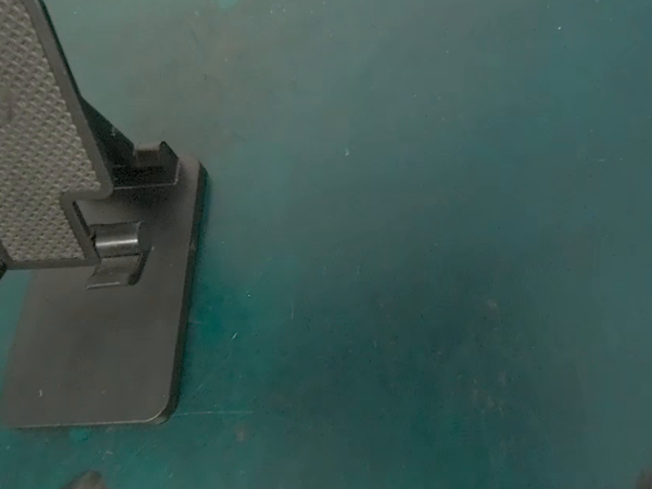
| the spot at (585, 52) depth (centimetres) | 26.4 |
| distance the spot at (328, 363) to the spot at (585, 52) (centimetres) | 19.8 |
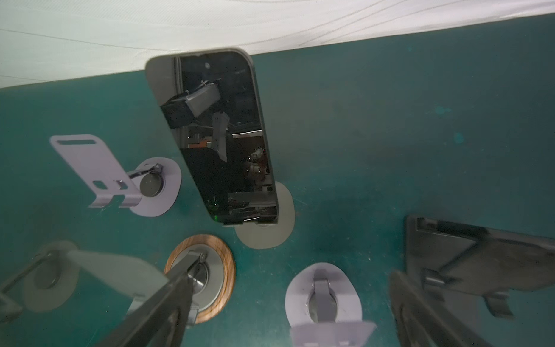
| the spot at (434, 305) depth (centimetres) | 6.9 |
| distance the spot at (458, 194) to the spot at (90, 156) (centimetres) | 42.8 |
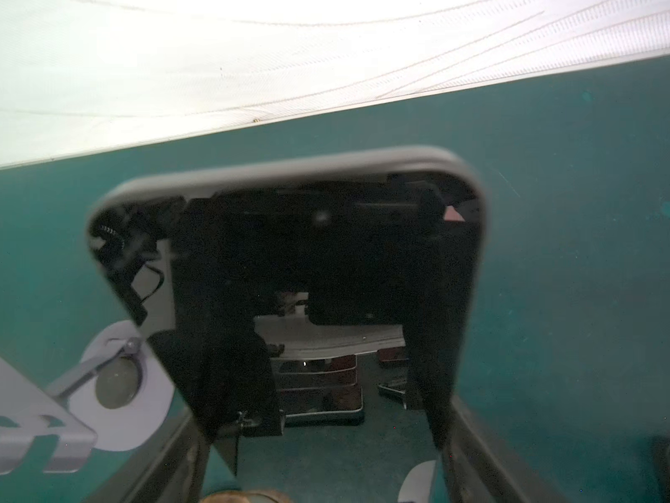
| the spot at (239, 143) depth (centimetres) | 26.6 |
| distance the spot at (342, 98) to the spot at (239, 143) (centimetres) | 10.9 |
